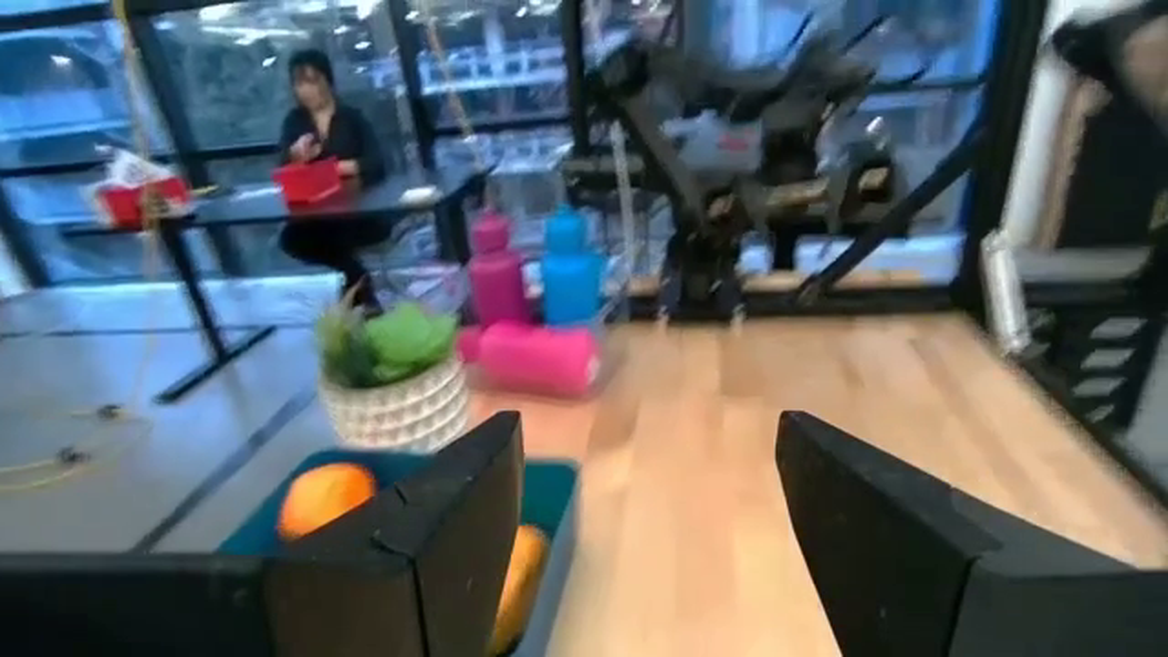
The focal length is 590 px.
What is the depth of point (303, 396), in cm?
220.0
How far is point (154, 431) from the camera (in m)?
2.07
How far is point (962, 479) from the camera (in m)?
0.48
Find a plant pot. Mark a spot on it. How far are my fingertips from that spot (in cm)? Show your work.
Where the fingertips would meet: pixel (644, 435), depth ≈ 11.0 cm
Plant pot: pixel (407, 417), depth ≈ 51.6 cm
Ahead = object depth - fingertip depth = 51.6 - 11.0 = 40.6 cm
Right of the fingertips ≈ -16.9 cm
Down from the fingertips ≈ 5.5 cm
Total distance = √(ahead² + right² + down²) = √(40.6² + (-16.9)² + 5.5²) = 44.3 cm
